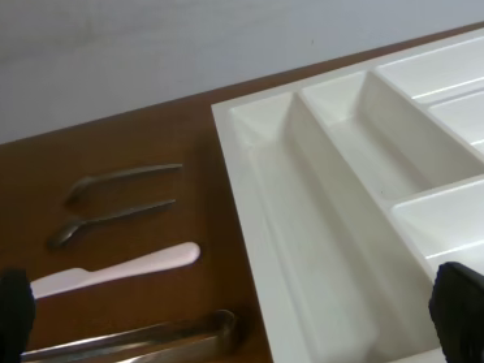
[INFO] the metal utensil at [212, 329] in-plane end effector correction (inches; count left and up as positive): +0.6, -6.4
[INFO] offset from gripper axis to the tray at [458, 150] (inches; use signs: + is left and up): -6.4, -2.8
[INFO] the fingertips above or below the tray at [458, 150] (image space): below
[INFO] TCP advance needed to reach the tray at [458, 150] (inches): 8.0
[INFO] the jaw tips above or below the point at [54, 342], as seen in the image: above
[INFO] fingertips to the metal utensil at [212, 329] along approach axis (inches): 4.8
